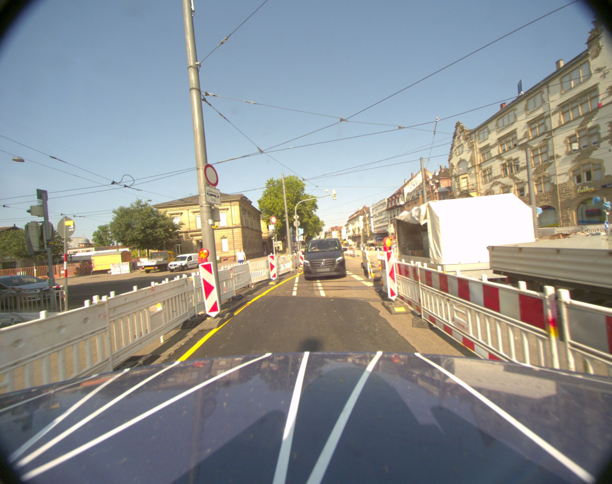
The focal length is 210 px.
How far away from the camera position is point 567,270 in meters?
2.59

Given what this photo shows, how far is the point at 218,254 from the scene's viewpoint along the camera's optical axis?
3340 centimetres

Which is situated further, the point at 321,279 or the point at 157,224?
the point at 157,224

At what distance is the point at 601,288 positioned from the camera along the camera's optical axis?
7.54ft

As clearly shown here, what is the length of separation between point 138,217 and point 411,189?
212 ft

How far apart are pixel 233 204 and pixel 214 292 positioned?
30.6 metres

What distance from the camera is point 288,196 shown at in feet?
136

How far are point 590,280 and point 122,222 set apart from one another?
32.7m

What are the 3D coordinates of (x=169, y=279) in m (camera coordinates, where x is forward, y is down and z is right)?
(17.22, 2.78, -11.02)

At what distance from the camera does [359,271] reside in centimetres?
1181

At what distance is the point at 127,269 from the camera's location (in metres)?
27.7

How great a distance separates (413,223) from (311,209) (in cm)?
3895

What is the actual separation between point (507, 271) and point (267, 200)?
4846cm

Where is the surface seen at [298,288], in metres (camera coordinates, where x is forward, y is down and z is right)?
(8.69, 1.79, -0.34)

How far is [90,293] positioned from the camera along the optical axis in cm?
1295

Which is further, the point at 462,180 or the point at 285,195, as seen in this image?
the point at 462,180

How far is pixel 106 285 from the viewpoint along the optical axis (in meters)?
16.7

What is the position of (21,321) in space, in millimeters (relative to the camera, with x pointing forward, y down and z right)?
(6172, 2211, -8220)

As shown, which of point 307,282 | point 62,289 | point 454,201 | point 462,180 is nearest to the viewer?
point 62,289

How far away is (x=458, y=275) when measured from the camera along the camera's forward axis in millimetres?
5190

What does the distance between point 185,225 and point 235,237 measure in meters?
6.96

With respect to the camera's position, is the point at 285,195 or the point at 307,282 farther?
the point at 285,195

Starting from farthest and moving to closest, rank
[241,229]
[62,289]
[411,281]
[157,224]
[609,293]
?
[241,229]
[157,224]
[62,289]
[411,281]
[609,293]
